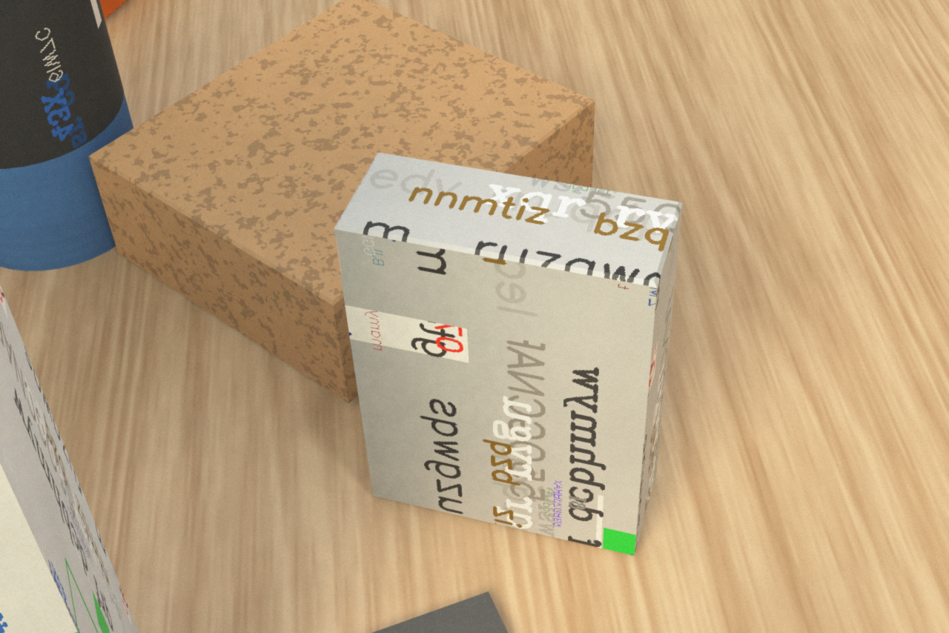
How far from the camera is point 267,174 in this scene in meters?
0.373

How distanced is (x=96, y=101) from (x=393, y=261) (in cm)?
15.0

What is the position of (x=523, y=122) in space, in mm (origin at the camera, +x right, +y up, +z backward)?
(14, 57, -386)

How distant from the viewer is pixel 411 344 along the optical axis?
29.4 centimetres

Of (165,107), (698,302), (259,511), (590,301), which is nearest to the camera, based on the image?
(590,301)

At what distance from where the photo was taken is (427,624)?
0.310 meters

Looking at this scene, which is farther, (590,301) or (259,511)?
(259,511)

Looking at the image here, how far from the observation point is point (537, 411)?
297 millimetres

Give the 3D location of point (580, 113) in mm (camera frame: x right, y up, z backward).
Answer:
(32, 60, -391)

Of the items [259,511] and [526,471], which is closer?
[526,471]

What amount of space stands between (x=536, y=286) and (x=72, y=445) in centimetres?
15.5

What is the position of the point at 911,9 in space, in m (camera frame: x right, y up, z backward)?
(0.163, 0.115, -0.493)

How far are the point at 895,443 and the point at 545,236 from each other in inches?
5.21

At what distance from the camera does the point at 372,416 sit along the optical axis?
316 mm

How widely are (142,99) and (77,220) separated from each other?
0.282 ft

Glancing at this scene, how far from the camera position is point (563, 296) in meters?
0.269

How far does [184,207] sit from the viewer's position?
364mm

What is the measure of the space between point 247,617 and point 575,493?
3.31 inches

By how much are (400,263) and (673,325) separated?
128 mm

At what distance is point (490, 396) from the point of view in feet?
0.978

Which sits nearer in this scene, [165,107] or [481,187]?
[481,187]

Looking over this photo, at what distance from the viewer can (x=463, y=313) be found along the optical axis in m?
0.282

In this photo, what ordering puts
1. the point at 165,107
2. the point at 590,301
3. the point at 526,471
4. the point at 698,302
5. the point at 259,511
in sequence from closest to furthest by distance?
the point at 590,301 → the point at 526,471 → the point at 259,511 → the point at 698,302 → the point at 165,107
